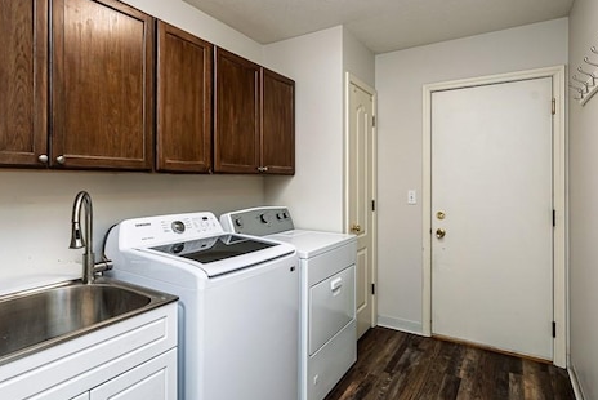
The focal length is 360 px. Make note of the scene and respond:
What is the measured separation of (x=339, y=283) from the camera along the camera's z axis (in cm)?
230

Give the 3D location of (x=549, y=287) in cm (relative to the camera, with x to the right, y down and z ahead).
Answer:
(176, 61, 263)

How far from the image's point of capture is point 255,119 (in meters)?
2.32

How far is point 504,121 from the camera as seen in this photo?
2.71 meters

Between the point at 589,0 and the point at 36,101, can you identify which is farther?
the point at 589,0

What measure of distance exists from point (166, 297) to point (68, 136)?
0.73 meters

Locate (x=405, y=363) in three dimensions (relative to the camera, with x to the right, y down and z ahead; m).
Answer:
(0.74, 1.15, 2.61)

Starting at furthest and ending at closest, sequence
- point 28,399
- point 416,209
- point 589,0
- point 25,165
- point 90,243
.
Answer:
point 416,209
point 589,0
point 90,243
point 25,165
point 28,399

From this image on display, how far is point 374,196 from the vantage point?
318 cm

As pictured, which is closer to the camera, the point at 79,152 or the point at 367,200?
the point at 79,152

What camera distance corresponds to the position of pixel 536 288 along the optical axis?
2.67 metres

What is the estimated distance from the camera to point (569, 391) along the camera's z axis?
230 cm

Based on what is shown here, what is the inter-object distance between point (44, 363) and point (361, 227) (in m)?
2.31

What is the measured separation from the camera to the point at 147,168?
5.39 feet

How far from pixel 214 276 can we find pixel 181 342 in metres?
0.30

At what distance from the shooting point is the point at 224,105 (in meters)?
2.06

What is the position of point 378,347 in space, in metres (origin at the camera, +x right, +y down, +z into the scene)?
(0.61, 1.14, 2.84)

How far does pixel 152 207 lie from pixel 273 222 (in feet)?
2.79

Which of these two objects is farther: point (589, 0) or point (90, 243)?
point (589, 0)

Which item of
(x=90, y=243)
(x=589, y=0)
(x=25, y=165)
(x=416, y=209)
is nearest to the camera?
(x=25, y=165)

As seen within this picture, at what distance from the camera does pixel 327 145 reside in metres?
2.66

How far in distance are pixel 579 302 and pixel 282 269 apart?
1789mm

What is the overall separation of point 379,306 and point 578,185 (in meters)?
1.74
